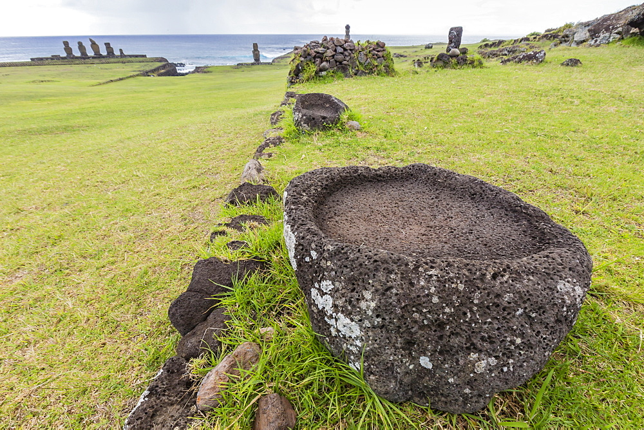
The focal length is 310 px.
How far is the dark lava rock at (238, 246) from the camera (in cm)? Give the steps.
Edges: (227, 247), (246, 242)
Actual span: about 19.4 cm
Span in pixels = sqrt((246 - 227)^2 + (247 - 242)^2) = 20 px
Distance = focal length * actual span / span in pixels = 310 * 19.4 / 20 = 300.7 cm
